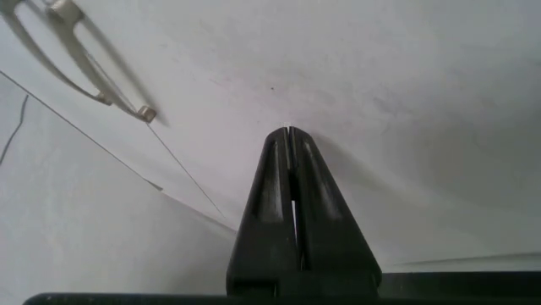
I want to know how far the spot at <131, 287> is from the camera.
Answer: Roughly 0.716 m
